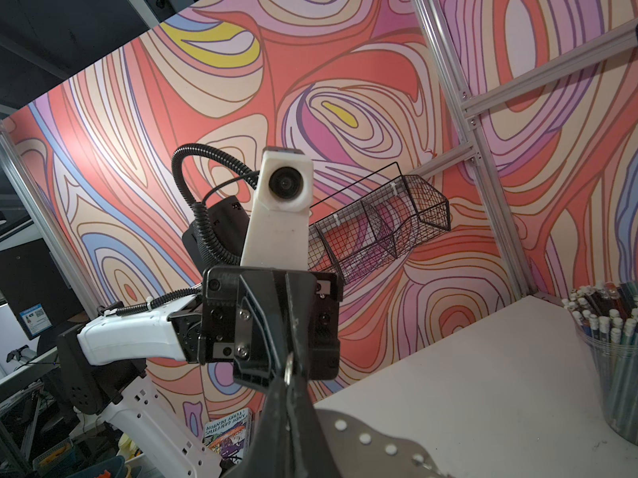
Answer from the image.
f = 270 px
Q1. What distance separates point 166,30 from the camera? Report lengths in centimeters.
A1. 58.9 centimeters

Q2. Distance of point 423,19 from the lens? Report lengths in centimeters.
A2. 65.5 centimeters

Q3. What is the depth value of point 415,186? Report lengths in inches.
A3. 27.3 inches

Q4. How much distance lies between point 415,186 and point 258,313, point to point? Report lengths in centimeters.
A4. 62.5 centimeters

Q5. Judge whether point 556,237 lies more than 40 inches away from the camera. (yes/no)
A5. no

